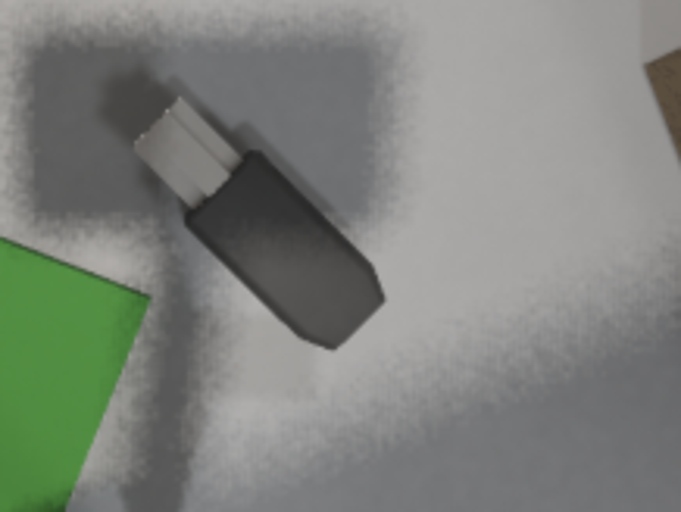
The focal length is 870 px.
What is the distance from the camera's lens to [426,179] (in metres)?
0.161

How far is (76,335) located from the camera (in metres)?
0.147

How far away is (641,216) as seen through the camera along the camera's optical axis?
6.70 inches

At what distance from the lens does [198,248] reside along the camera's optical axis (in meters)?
0.154

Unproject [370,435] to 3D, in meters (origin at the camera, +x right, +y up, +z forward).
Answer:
(0.005, -0.033, 0.166)

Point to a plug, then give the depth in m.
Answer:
[263,229], 0.144 m

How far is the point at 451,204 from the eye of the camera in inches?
6.40

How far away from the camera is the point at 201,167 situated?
141 millimetres

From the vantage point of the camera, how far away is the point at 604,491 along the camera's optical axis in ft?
0.579

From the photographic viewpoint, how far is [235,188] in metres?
0.142

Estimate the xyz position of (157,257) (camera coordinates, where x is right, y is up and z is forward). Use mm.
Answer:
(-33, 0, 153)
